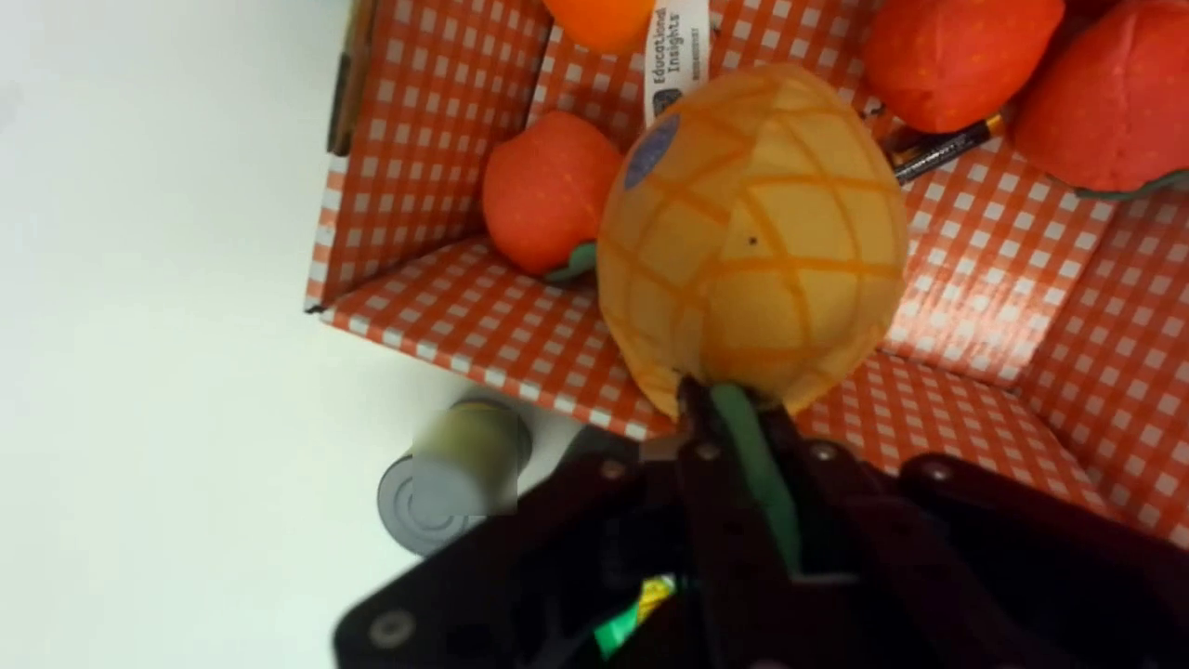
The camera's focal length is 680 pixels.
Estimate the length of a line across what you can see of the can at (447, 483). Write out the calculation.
True span: about 7.2 cm
Endpoints: (388, 531), (525, 421)
Apparent span = sqrt((525 - 388)^2 + (531 - 421)^2) = 176 px
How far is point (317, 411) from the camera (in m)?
0.314
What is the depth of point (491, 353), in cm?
19.8
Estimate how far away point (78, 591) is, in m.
0.369
